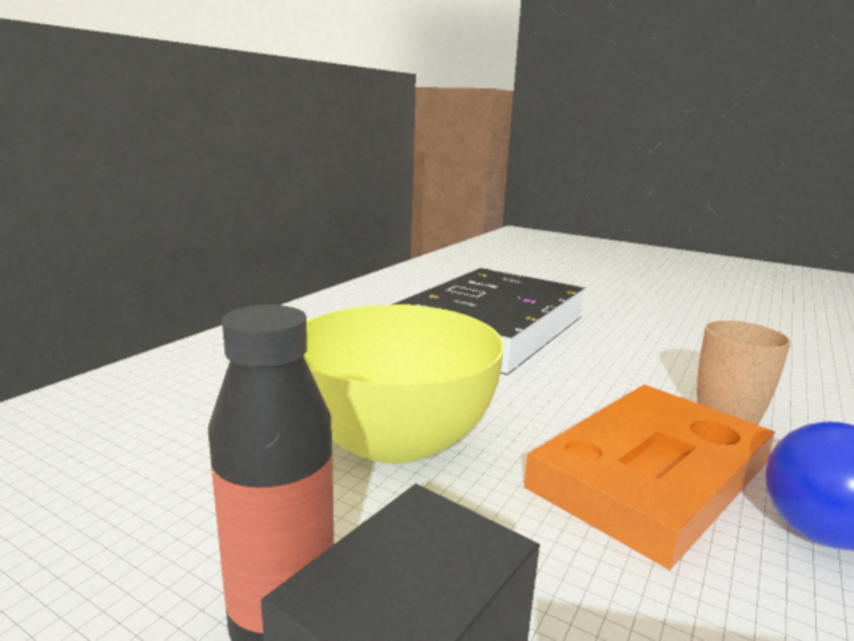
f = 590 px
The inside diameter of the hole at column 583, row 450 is 22 millimeters.
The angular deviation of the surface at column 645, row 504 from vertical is 89 deg.
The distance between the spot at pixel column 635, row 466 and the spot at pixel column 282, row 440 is 235 millimeters.
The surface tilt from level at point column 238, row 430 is 70 deg.
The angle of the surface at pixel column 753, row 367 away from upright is 2 deg.
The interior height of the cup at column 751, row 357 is 69 millimeters.
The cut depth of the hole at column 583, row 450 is 4 millimeters.
